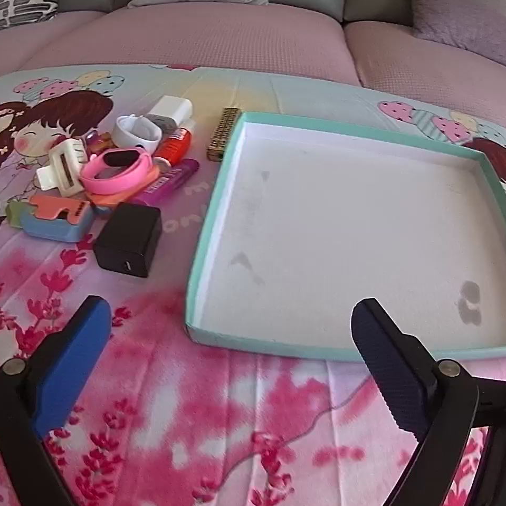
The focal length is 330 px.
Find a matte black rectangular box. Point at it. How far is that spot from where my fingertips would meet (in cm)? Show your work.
Where the fingertips would meet: at (231, 297), depth ≈ 12.9 cm
Matte black rectangular box: at (127, 241), depth ≈ 22.7 cm
Ahead = object depth − fingertip depth = 22.7 − 12.9 = 9.8 cm
Right of the fingertips ≈ -7.5 cm
Down from the fingertips ≈ -1.2 cm
Total distance = √(ahead² + right² + down²) = √(9.8² + (-7.5)² + (-1.2)²) = 12.4 cm
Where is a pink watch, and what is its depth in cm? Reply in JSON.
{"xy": [136, 163], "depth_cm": 27.0}
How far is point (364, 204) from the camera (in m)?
0.278
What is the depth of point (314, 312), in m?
0.214
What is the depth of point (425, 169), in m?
0.311
